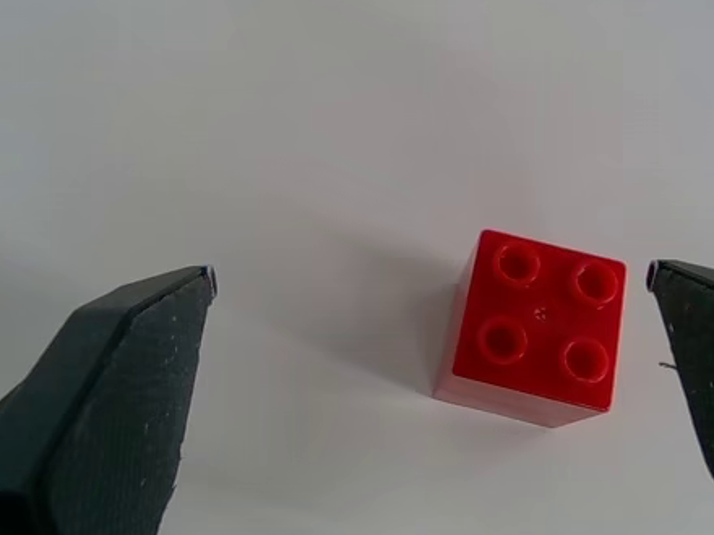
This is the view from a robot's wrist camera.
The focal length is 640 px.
<question>I need the actual distance from point 445,253 to point 542,305, not the on-screen one. Report lengths in millimetres. Just the number.</question>
<answer>41</answer>
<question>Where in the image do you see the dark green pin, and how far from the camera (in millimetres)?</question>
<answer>no dark green pin in this image</answer>
<question>Tell me the depth offset from point 94,339 to the red cube at 531,328. Report lengths in millimetres. Just the number.</question>
<answer>50</answer>
<question>I'd like the distance from the camera to point 484,410. Report lengths in millimetres. Just the number.</question>
<answer>148</answer>
